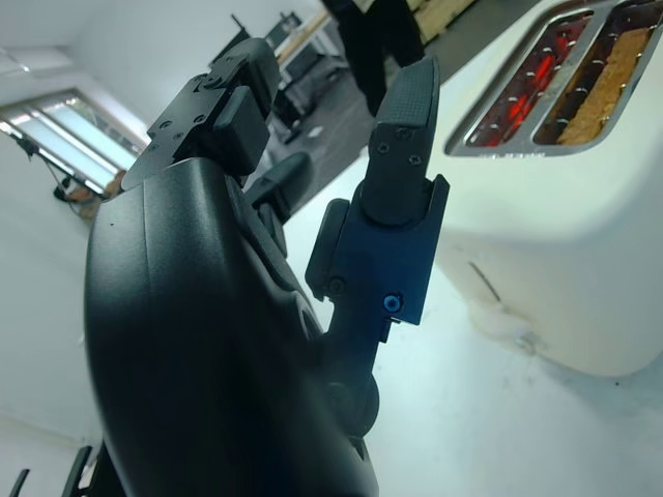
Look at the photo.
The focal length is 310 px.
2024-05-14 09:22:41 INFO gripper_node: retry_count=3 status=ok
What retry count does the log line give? 3 retries
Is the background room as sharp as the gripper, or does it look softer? The background room looks softer and a little blurry.
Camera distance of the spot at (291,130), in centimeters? Looks like 332.6cm.
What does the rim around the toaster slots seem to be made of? It seems to be made of shiny metal.
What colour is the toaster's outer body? White or off-white.
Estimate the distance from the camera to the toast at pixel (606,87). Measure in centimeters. Depth: 16.7cm.
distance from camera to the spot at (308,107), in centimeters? Maybe 353.2cm.
